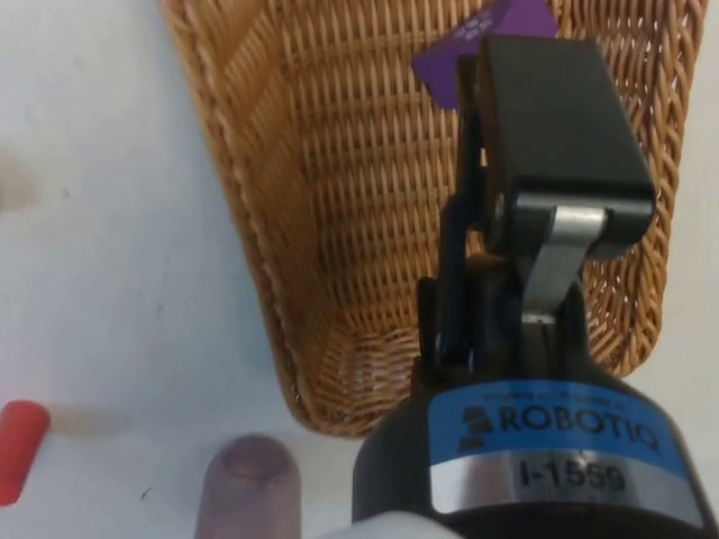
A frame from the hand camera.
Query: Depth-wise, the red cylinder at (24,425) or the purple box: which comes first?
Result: The purple box is the nearer one.
